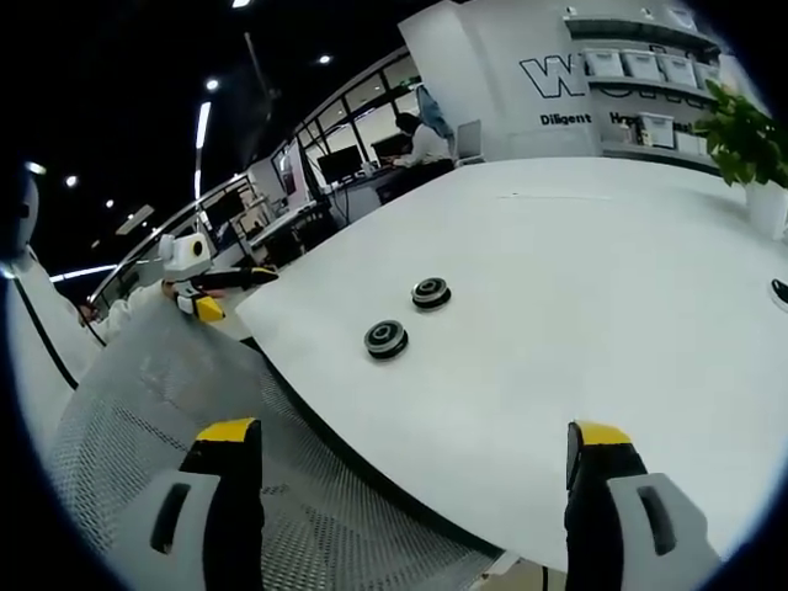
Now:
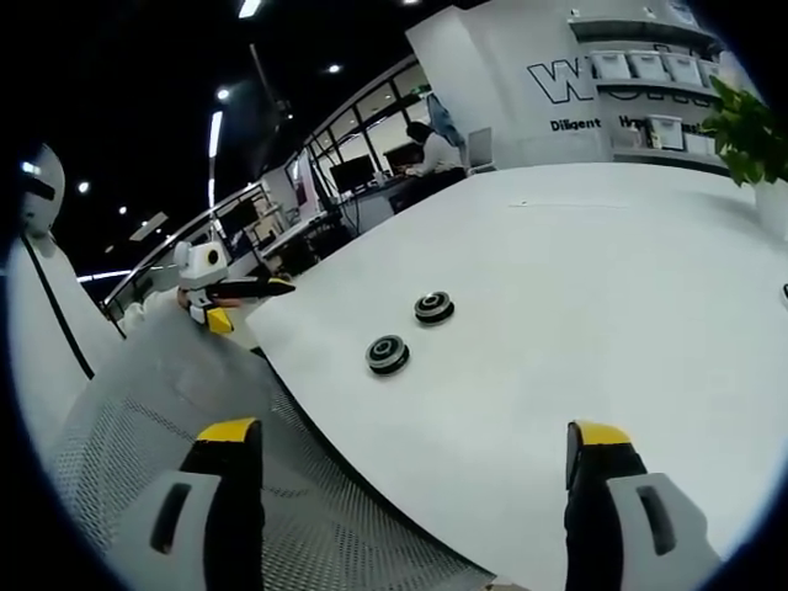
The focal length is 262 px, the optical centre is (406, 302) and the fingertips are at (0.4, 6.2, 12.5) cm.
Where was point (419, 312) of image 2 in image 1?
[416, 297]
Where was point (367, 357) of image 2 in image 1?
[366, 342]
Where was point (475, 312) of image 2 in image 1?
[471, 299]
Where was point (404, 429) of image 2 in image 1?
[407, 413]
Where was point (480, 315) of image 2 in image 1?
[476, 303]
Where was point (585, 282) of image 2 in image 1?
[578, 272]
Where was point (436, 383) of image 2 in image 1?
[436, 367]
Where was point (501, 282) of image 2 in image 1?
[496, 270]
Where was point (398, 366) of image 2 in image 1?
[397, 352]
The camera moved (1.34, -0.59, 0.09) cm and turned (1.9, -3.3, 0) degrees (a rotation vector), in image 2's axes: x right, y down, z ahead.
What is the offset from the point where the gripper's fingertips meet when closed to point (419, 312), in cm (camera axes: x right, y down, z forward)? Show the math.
In image 1: (416, 297)
Lens distortion: small
With the camera's turn undone = (416, 297) rotated by (-1.9, 3.3, 0) degrees = (431, 306)
Disparity in x = 431 - 419 = 12 px
Pixels from centre = 431 - 406 = 25 px
Depth = (focal length · move right - pixels from centre · move ahead) / disparity = (262 · 1.34 - 25 · 0.09) / 12 = (351.08 - 2.25) / 12 = 348.83 / 12 = 29.1 cm
Right of the camera = (x - centre x) · depth / focal length = (419 - 406) · 29.1 / 262 = 1.4 cm
Down from the camera = (y - centre y) · depth / focal length = (312 - 302) · 29.1 / 262 = 1.1 cm
From the fingertips = (right, down, depth) - fingertips = (1.4, 1.1, 29.1) - (0.4, 6.2, 12.5) = (1.0, -5.1, 16.6) cm
Is that point where the fingertips would close? no
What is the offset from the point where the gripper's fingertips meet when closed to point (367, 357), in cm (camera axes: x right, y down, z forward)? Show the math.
In image 1: (366, 342)
Lens distortion: small
With the camera's turn undone = (366, 342) rotated by (-1.9, 3.3, 0) degrees = (381, 351)
Disparity in x = 381 - 367 = 14 px
Pixels from centre = 381 - 406 = -25 px
Depth = (focal length · move right - pixels from centre · move ahead) / disparity = (262 · 1.34 - (-25) · 0.09) / 14 = (351.08 - (-2.25)) / 14 = 353.33 / 14 = 25.2 cm
Right of the camera = (x - centre x) · depth / focal length = (367 - 406) · 25.2 / 262 = -3.8 cm
Down from the camera = (y - centre y) · depth / focal length = (357 - 302) · 25.2 / 262 = 5.3 cm
From the fingertips = (right, down, depth) - fingertips = (-3.8, 5.3, 25.2) - (0.4, 6.2, 12.5) = (-4.2, -0.9, 12.7) cm
Is that point where the fingertips would close? no
